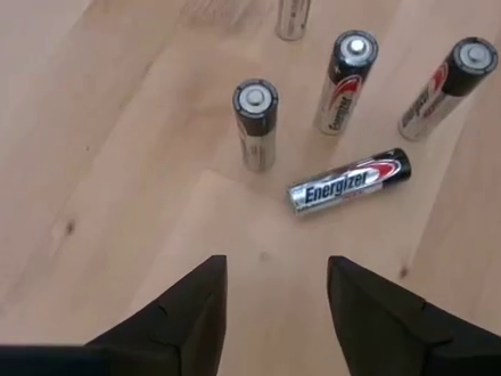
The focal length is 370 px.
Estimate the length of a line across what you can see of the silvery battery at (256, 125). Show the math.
True span: about 1.3 cm
Endpoints: (238, 125), (276, 125)
Apparent span = 276 - 238 = 38 px
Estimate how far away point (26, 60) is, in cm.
18.3
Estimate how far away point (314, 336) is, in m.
0.144
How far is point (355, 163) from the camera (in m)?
0.151
